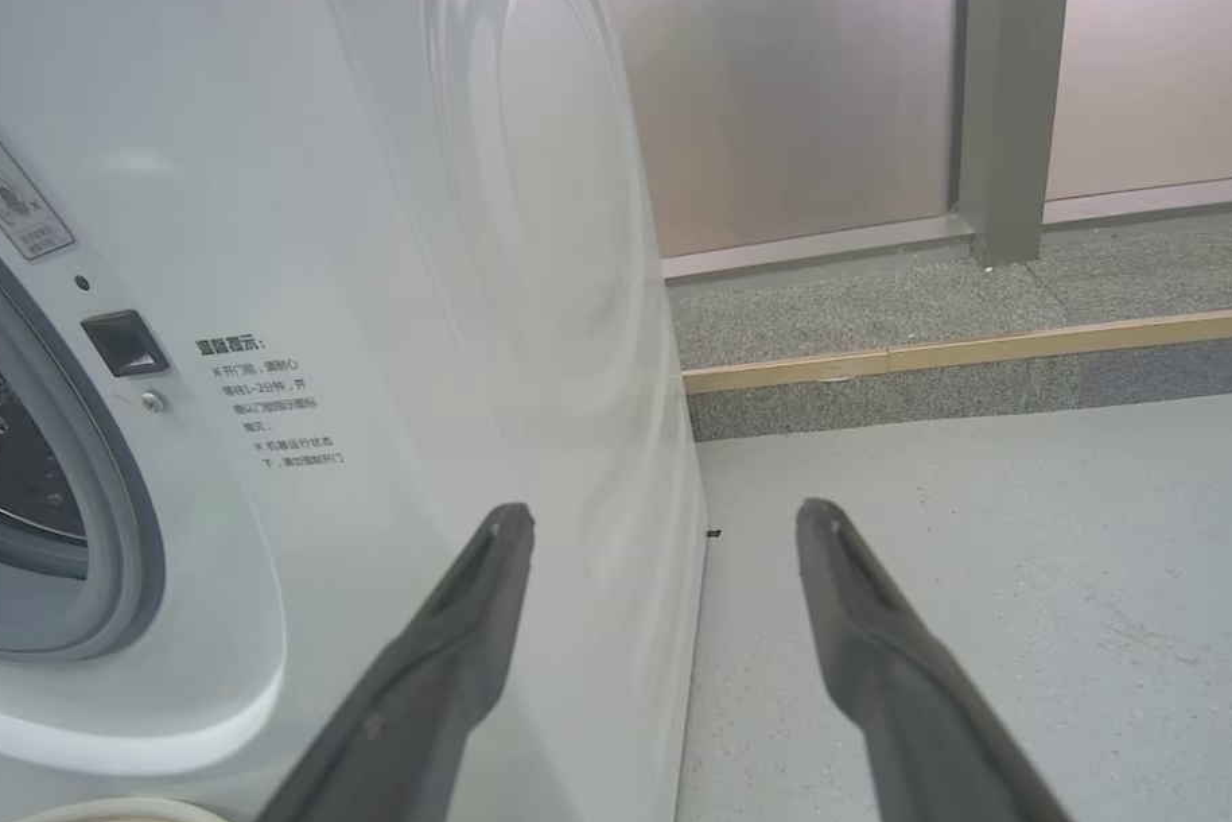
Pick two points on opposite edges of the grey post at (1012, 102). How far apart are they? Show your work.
Real span: about 12.7 cm
Edges: (961, 99), (1055, 105)
Span in pixels = sqrt((1055 - 961)^2 + (105 - 99)^2) = 94 px
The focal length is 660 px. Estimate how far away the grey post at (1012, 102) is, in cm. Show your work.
Distance = focal length * real span / span in pixels = 660 * 12.7 / 94 = 89.2 cm
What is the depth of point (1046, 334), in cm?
83.7
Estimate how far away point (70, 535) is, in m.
0.372
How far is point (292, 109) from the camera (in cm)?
17.1
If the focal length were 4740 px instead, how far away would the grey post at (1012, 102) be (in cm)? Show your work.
Distance = focal length * real span / span in pixels = 4740 * 12.7 / 94 = 640.4 cm
